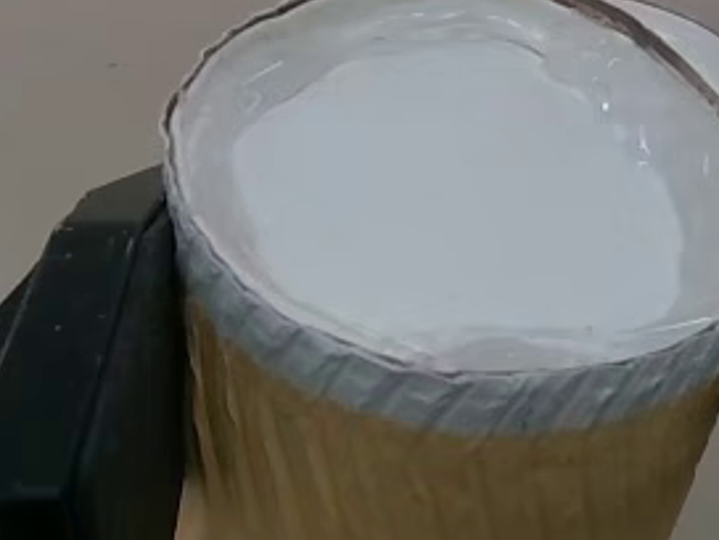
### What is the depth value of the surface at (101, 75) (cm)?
Estimated at 29.1 cm.

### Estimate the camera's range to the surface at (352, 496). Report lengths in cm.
Approximately 7.8 cm.

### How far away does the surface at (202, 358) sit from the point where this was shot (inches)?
Approximately 3.3 in.

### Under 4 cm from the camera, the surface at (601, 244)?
no

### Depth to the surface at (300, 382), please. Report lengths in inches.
About 2.9 in from the camera.

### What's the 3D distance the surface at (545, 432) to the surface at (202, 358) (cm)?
Straight line: 2.7 cm.

